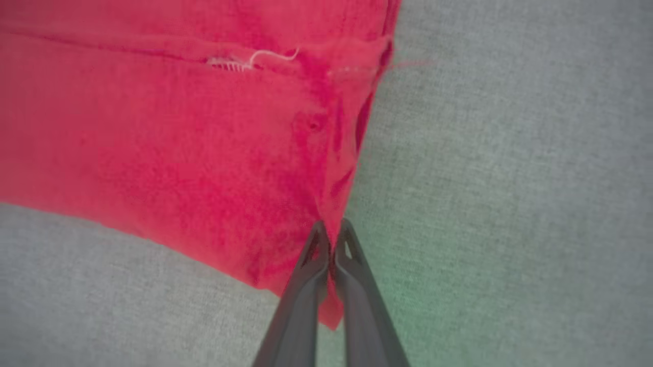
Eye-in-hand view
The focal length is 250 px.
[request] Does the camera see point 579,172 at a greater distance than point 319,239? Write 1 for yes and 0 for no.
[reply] 1
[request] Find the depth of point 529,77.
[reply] It's 11.8 centimeters away.
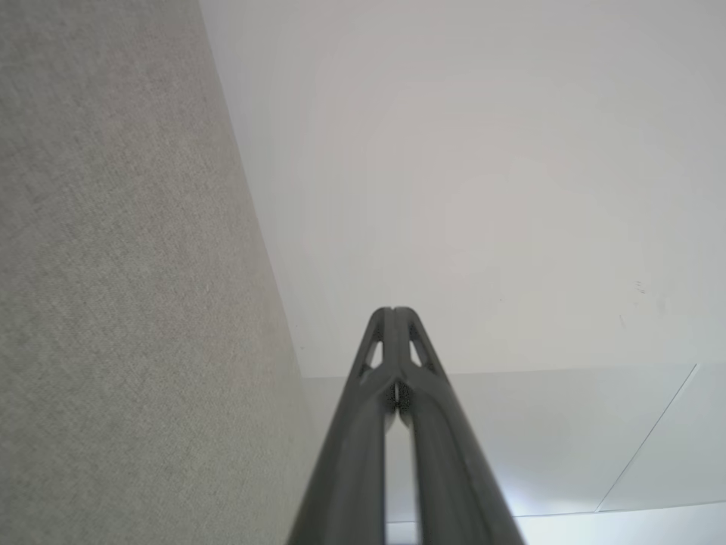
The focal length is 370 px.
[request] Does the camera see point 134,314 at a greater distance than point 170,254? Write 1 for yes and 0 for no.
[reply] 0
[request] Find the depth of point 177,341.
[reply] It's 25.4 centimeters away.
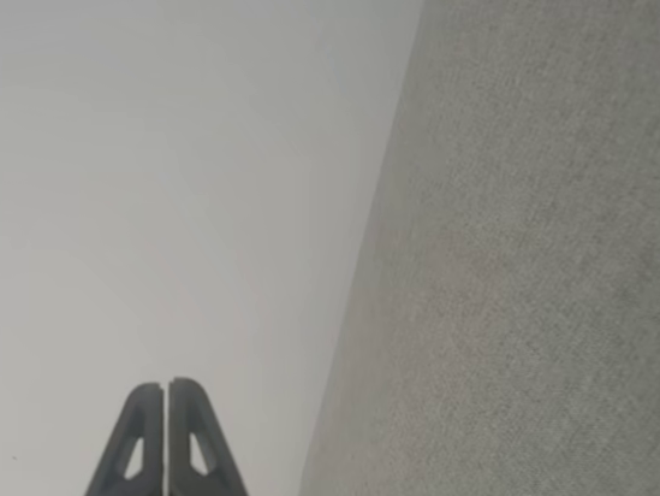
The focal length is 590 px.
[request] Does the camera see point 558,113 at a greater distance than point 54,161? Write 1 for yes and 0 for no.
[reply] 0
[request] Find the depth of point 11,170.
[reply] It's 48.5 centimeters away.
